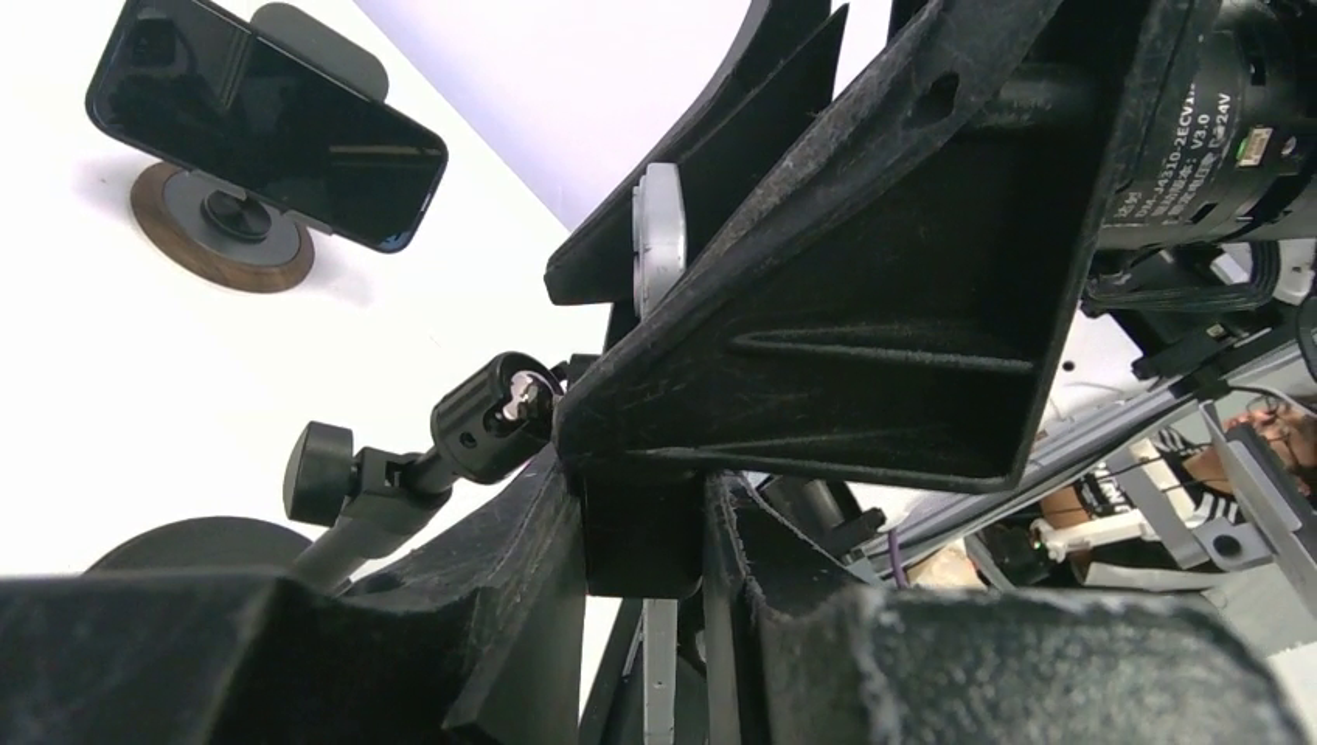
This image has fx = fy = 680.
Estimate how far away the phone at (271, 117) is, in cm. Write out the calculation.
Actual size ≈ 6.9 cm
Edges: (241, 186), (298, 57)
Apparent size = sqrt((298 - 241)^2 + (186 - 57)^2) = 141 px
Distance from the camera = focal length * actual size / apparent size = 680 * 6.9 / 141 = 33.3 cm
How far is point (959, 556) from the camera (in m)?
0.924
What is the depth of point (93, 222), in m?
0.329
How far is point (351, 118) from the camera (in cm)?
34.8
